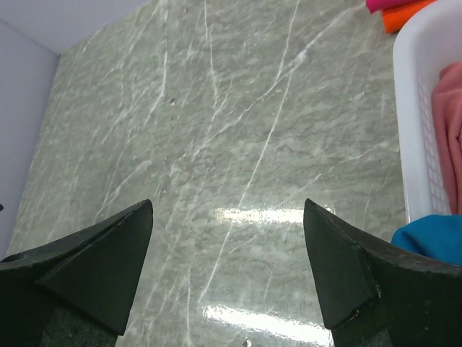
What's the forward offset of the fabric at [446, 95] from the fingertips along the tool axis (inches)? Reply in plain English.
Ignoring sideways offset, the fabric at [446, 95] is ahead of the fingertips along the gripper's pointing direction by 4.3 inches.
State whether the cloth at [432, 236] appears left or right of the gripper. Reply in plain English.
Compared with the jaws, the cloth at [432, 236] is off to the right.
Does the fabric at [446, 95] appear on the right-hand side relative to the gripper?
Yes.
